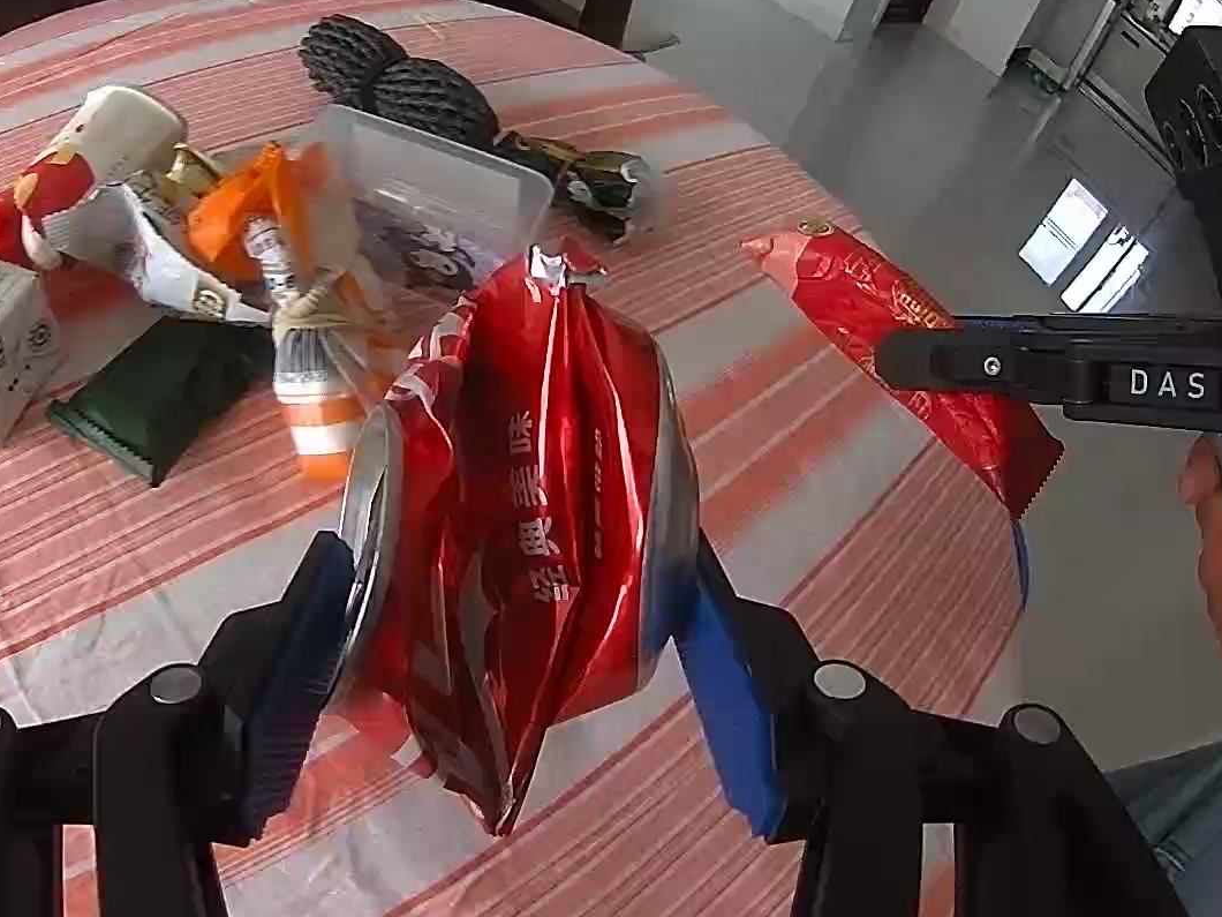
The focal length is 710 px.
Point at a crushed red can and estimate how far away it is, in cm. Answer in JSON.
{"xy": [521, 500], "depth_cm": 10.8}
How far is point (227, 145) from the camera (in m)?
0.306
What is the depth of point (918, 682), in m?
0.202
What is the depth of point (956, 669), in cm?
20.8
